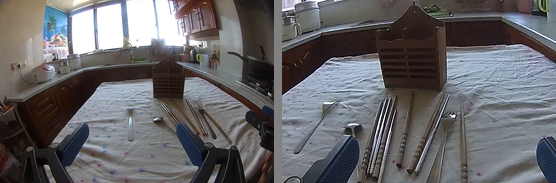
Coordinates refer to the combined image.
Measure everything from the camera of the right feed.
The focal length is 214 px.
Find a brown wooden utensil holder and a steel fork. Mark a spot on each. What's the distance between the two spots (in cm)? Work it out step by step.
Brown wooden utensil holder: at (414, 59), depth ≈ 45.8 cm
Steel fork: at (315, 127), depth ≈ 33.8 cm
Difference across the image ≈ 21.9 cm
Depth difference = 45.8 − 33.8 = 12.0 cm
Straight-line distance = √(difference across the image² + depth difference²) = √(21.9² + 12.0²) = 25.0 cm
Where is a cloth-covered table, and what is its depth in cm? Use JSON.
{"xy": [529, 115], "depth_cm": 34.5}
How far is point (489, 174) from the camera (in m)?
0.231
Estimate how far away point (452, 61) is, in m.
0.662
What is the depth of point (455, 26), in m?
1.468
